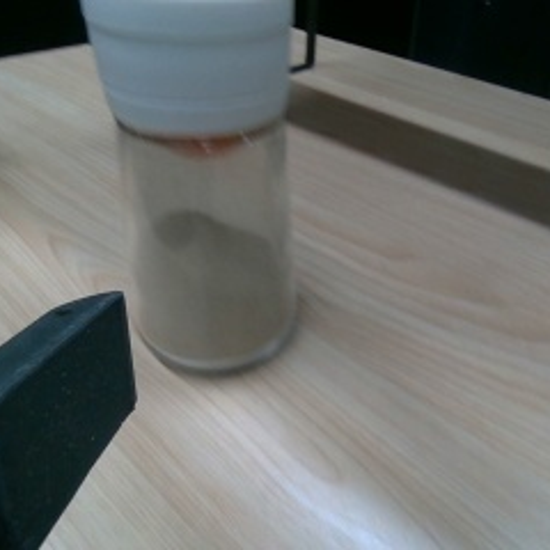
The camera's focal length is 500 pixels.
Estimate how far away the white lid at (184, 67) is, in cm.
14.9
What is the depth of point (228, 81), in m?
0.144
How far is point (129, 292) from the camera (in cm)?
24.0
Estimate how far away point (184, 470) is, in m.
0.171
